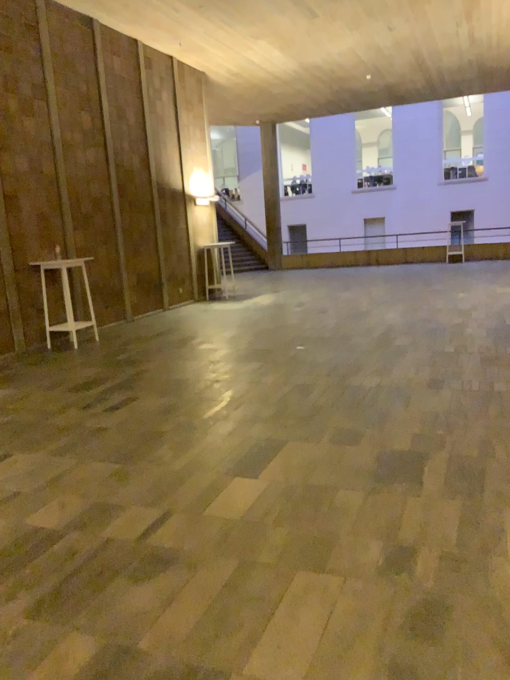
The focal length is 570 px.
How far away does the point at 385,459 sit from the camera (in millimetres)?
3381

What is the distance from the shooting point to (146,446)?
12.7 feet

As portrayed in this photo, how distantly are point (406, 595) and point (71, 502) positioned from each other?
73.1 inches

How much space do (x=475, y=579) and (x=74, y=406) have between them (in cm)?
362

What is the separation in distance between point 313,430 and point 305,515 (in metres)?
1.16

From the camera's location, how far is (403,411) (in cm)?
416

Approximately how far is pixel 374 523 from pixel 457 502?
0.47m

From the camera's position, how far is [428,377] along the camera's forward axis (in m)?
4.89

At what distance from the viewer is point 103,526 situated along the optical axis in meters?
2.84

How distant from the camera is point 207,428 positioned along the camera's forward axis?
4133 mm

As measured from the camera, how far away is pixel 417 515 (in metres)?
2.73

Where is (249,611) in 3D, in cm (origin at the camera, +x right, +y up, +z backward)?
(-2, -104, -213)

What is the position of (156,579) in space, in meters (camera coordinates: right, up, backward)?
(-0.40, -1.03, -2.37)

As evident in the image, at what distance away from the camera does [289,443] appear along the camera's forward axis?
3.72m

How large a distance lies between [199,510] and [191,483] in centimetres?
33

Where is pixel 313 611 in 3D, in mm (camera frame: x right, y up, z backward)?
(221, -1034, -2111)

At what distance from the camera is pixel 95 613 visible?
2.18 m
